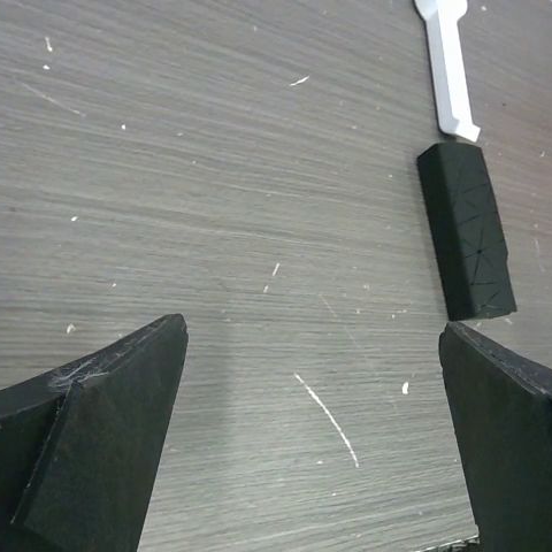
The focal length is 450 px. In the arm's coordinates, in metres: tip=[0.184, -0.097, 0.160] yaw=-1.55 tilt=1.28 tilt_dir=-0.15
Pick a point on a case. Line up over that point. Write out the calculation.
Case: pixel (470, 236)
Spot straight below the gripper: (191, 380)
Error right in the picture ≈ 0.216 m
Error up in the picture ≈ 0.132 m
Picture right, in the arm's axes = (cos(yaw), sin(yaw)) = (cos(-1.55), sin(-1.55)) = (0.021, -1.000)
Picture up, in the arm's axes = (-sin(yaw), cos(yaw)) = (1.000, 0.021)
Move = error right · picture right + error up · picture up = 0.216 · (0.021, -1.000) + 0.132 · (1.000, 0.021) = (0.137, -0.213) m
New position = tip + move = (0.184, -0.097) + (0.137, -0.213) = (0.321, -0.310) m
Length of the move = √(0.137² + (-0.213)²) = 0.253 m
Already lined up (within 0.02 m)? 0.253 ≥ 0.02, so no
